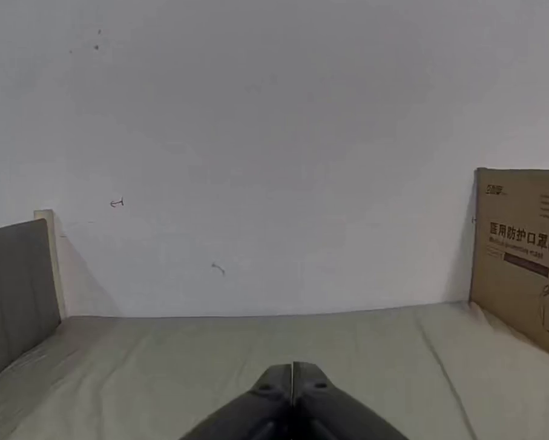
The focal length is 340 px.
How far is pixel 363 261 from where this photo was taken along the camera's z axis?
112.5 cm

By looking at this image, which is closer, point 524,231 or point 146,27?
point 524,231

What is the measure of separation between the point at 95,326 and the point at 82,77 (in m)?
0.837

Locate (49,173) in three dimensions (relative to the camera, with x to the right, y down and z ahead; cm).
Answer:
(-78.8, -16.5, 103.6)

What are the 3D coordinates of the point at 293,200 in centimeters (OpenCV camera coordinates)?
(5.9, -6.1, 109.1)

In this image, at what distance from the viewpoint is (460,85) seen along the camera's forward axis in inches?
41.89

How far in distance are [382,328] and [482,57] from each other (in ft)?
3.452

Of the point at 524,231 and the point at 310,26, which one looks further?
the point at 310,26

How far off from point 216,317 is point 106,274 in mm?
407

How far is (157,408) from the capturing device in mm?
607

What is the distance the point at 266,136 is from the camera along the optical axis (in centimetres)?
106.2

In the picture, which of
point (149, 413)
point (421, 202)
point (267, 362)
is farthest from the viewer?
point (421, 202)

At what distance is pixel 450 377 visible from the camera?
0.667 metres

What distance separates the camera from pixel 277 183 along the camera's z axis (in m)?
1.082

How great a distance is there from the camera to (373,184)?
109.7cm

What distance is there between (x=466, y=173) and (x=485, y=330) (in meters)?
0.557

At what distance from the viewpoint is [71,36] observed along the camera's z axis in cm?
98.1

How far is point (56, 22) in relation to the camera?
969 mm

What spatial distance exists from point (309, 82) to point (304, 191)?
0.354 m

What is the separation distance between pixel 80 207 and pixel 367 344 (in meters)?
1.008

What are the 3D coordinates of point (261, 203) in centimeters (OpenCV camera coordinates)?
(-4.2, -5.1, 108.7)

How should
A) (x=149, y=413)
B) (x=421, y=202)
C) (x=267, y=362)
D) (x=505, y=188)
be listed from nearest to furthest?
(x=149, y=413) → (x=267, y=362) → (x=505, y=188) → (x=421, y=202)

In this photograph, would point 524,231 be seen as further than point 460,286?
No
